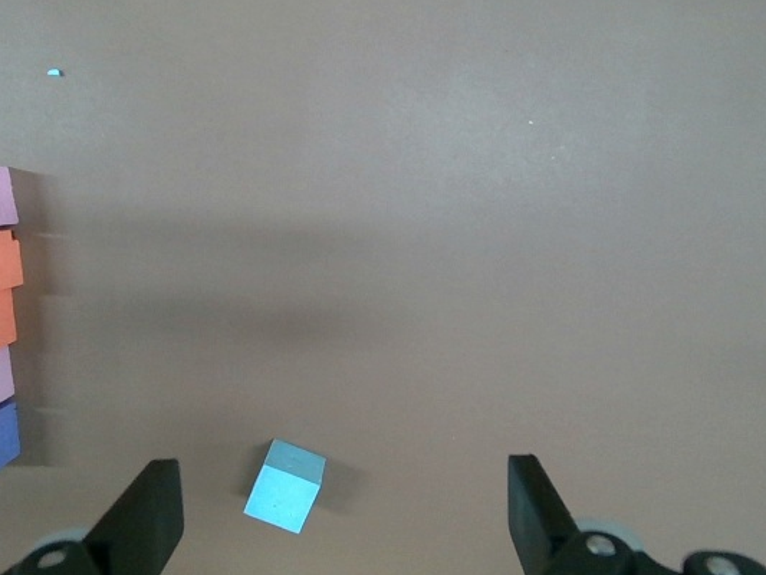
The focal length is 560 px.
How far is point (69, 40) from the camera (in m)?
0.549
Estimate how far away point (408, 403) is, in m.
0.603
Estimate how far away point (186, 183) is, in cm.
57.0
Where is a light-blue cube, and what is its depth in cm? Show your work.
Pixel: (288, 482)
Edge pixels: (272, 523), (302, 449)
Span in pixels = √((302 - 272)² + (523 - 449)²) = 80 px
True span ≈ 7.8 cm
Distance from the camera = focal length · true span / span in pixels = 560 · 7.8 / 80 = 54.6 cm
